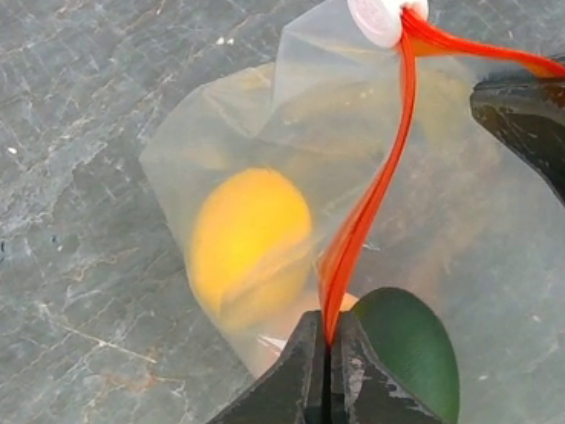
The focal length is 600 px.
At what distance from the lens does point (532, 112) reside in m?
0.13

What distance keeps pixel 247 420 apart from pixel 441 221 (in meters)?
0.37

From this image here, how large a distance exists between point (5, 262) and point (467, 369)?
0.32 metres

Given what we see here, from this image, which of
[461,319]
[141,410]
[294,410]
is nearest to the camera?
[294,410]

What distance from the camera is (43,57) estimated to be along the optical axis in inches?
17.19

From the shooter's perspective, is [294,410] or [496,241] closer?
[294,410]

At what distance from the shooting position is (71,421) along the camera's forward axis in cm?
37.7

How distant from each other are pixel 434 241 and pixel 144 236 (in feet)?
0.66

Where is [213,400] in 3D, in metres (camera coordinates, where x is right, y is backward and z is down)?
(-0.044, -0.386, 0.122)

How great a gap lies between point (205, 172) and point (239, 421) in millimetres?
345

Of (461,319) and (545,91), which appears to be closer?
(545,91)

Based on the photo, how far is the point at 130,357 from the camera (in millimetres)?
389

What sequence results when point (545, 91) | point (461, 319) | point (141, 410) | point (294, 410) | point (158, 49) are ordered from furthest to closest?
point (158, 49), point (461, 319), point (141, 410), point (545, 91), point (294, 410)

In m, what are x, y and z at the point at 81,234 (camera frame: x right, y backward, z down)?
(-0.131, -0.407, 0.016)

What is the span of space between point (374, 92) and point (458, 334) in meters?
0.18

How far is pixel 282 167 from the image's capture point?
0.42 m

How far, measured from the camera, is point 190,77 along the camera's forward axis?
1.446ft

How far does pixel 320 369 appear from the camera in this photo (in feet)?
0.34

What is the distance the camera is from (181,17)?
452mm

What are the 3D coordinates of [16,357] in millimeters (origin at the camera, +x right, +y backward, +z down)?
(-166, -385, 92)

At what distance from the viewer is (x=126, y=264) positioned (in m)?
0.40

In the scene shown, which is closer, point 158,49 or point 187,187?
point 187,187
